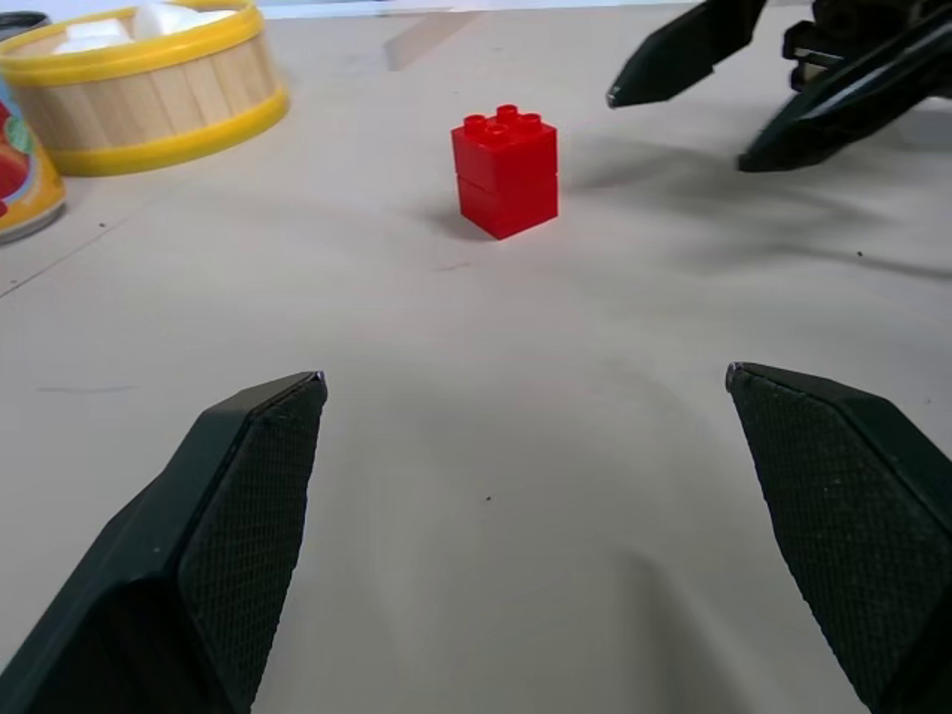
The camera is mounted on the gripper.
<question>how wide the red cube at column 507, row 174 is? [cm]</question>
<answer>I'd estimate 4.0 centimeters.</answer>
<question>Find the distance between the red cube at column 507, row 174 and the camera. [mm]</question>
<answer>215 millimeters, roughly.</answer>
